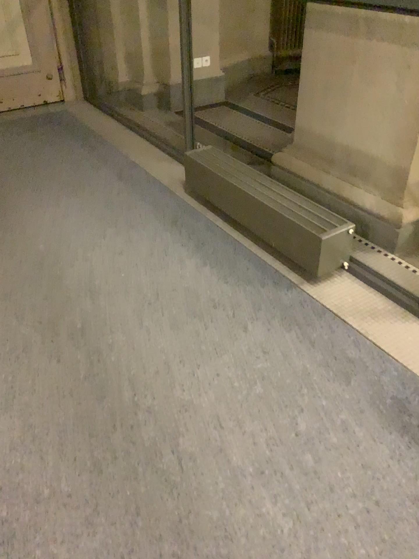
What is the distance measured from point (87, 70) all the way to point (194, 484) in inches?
169

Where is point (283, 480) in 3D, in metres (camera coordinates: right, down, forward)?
(0.23, 0.62, 1.39)

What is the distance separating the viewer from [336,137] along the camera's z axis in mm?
2594

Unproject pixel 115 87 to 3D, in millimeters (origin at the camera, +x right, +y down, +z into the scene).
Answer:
(-911, -1824, 4535)

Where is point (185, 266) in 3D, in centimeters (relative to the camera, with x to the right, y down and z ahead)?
(-12, -4, 231)

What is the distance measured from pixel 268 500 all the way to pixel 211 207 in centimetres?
175

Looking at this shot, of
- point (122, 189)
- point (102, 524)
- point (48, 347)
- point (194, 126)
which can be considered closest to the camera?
point (102, 524)

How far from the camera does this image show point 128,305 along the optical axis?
207 centimetres

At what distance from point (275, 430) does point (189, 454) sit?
292 millimetres

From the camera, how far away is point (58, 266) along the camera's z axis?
7.64 feet

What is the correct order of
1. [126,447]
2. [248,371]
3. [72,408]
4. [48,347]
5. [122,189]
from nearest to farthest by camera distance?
[126,447] → [72,408] → [248,371] → [48,347] → [122,189]

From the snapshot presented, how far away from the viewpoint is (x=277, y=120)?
4.18 m

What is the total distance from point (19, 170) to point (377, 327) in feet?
8.80

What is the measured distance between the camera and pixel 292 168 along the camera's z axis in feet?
9.50

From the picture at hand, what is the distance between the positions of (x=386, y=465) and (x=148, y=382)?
0.84 meters

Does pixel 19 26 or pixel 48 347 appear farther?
pixel 19 26

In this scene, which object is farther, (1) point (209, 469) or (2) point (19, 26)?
(2) point (19, 26)

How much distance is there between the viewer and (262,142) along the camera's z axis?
12.2 ft

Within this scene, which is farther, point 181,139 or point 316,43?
point 181,139

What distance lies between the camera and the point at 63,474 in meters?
1.42

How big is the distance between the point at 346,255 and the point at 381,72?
89 cm

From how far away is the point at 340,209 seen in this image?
8.46ft

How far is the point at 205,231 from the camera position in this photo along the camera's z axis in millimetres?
2574
